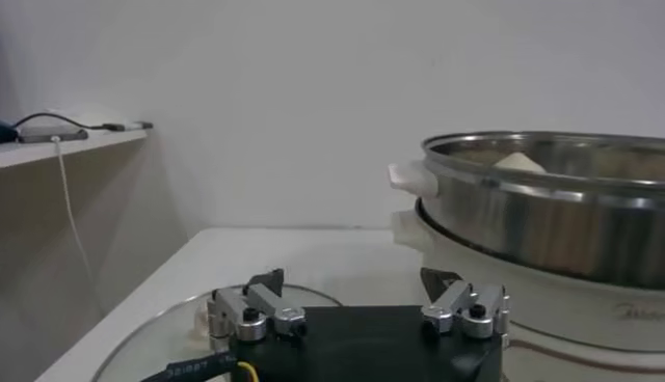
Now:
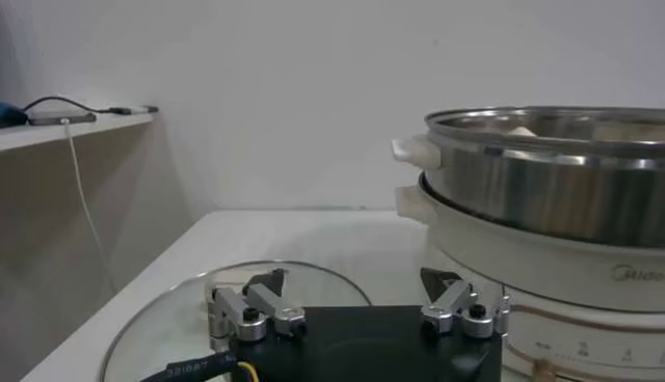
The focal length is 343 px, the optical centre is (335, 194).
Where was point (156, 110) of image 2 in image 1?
[150, 126]
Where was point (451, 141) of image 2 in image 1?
[448, 170]
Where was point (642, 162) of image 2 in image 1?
[640, 201]
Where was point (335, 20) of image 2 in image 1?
[331, 40]
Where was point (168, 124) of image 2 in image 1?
[163, 139]
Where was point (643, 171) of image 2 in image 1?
[642, 210]
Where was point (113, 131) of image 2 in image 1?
[105, 147]
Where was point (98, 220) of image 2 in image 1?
[87, 236]
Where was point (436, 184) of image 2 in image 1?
[433, 211]
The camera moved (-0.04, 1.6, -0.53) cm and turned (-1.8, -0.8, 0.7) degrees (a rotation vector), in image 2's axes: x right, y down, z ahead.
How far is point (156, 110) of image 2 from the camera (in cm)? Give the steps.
Match in image 1: (150, 126)
Lens distortion: small
Without the rotation = (150, 126) rotated by (1.8, 0.8, -0.7) degrees = (154, 118)
Shift in y = 118 - 110 = 8 px, too small to triangulate
Depth ~ 68.3 cm
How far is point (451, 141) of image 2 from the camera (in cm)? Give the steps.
Match in image 1: (448, 170)
Lens distortion: small
Without the rotation = (448, 170) rotated by (1.8, 0.8, -0.7) degrees = (453, 158)
Shift in y = 158 - 141 = 17 px
Pixels from centre = 158 - 194 = -36 px
Depth = (focal length * move down - pixels from centre * move ahead) / shift = (343 * 1.6 - (-36) * (-0.53)) / 17 = (548.8 - 19.08) / 17 = 529.72 / 17 = 31.2 cm
